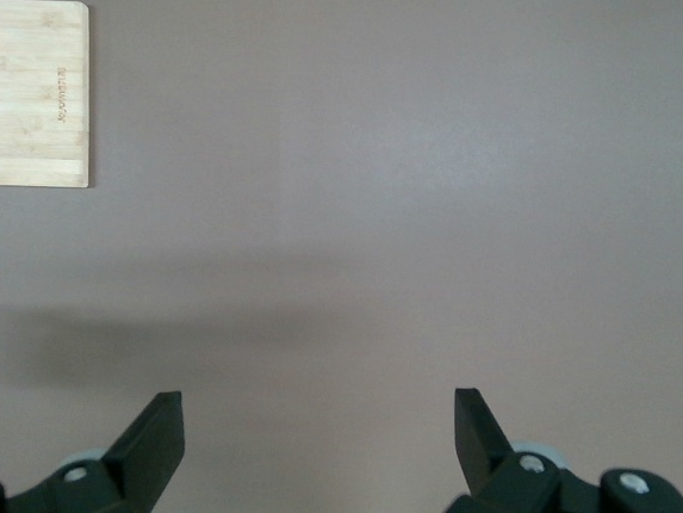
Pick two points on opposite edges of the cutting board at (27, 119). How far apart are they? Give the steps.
True span: about 23.7 cm
Edge pixels: (27, 0), (27, 185)
Span in pixels = 185 - 0 = 185 px
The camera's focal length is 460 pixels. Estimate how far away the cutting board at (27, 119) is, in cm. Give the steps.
Distance = focal length * true span / span in pixels = 460 * 23.7 / 185 = 58.9 cm
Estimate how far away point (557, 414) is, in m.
0.626
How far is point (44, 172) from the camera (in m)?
0.604
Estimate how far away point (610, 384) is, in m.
0.621
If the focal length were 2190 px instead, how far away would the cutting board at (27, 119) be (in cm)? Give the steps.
Distance = focal length * true span / span in pixels = 2190 * 23.7 / 185 = 280.6 cm
